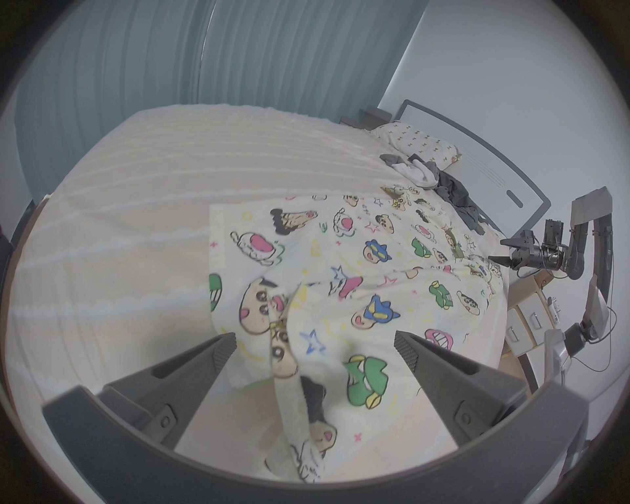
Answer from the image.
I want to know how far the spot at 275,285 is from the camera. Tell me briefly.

Looks like 15.0 centimetres.

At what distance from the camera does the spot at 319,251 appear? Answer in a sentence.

It's 19.6 centimetres away.

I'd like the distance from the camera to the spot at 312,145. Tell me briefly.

Looks like 48.6 centimetres.

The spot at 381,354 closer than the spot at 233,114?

yes

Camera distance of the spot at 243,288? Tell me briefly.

Looks like 14.3 centimetres.

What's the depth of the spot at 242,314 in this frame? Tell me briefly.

Looks like 12.8 centimetres.

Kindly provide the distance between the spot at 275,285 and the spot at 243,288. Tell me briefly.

approx 2.8 centimetres

